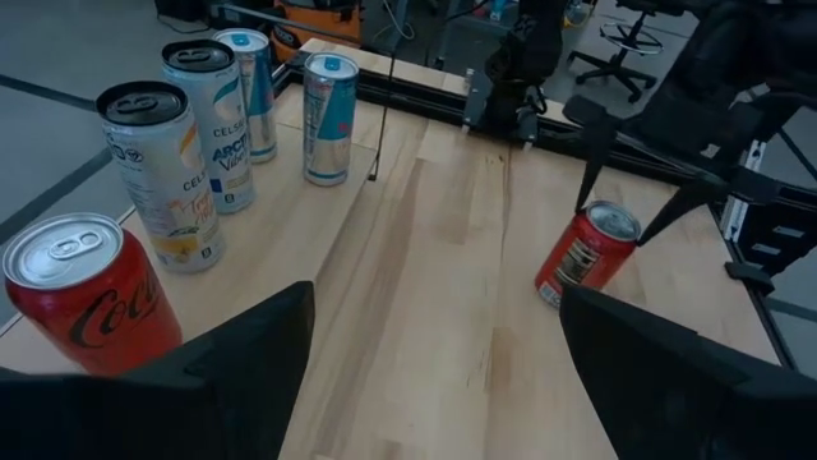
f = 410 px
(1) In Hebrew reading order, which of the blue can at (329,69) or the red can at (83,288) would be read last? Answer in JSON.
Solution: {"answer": "the red can"}
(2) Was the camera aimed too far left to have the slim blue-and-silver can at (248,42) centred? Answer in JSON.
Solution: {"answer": "no"}
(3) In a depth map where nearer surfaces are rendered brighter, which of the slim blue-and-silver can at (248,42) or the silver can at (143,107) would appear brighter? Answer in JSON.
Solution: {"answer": "the silver can"}
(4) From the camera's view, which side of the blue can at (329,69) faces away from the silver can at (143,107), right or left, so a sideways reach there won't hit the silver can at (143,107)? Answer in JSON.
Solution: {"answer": "right"}
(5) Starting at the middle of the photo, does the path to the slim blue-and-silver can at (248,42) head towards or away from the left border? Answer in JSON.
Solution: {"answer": "towards"}
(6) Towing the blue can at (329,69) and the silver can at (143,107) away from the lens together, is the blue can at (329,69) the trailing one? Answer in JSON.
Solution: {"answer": "no"}
